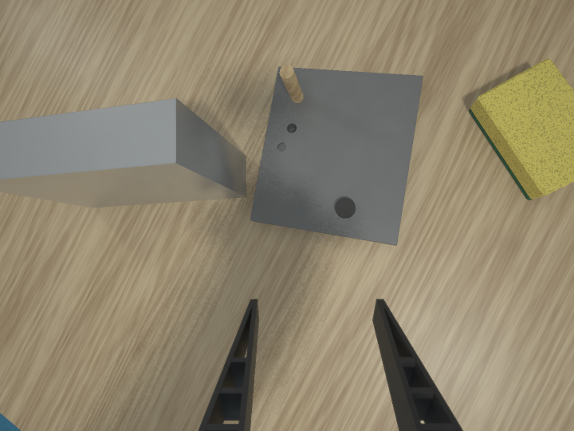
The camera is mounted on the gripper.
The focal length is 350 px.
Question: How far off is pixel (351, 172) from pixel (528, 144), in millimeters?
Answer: Roughly 153 millimeters

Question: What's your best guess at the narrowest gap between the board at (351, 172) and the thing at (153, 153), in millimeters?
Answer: Roughly 13 millimeters

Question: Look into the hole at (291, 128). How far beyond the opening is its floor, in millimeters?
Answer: Roughly 12 millimeters

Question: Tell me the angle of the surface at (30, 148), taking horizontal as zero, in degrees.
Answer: Roughly 0 deg

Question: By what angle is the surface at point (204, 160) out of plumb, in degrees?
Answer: Roughly 0 deg

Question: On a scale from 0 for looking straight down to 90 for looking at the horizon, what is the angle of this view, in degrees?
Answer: Roughly 14 deg

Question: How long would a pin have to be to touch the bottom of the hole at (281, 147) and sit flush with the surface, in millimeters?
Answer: Roughly 3 millimeters

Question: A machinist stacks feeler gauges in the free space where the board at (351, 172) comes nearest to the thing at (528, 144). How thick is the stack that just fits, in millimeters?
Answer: Roughly 48 millimeters

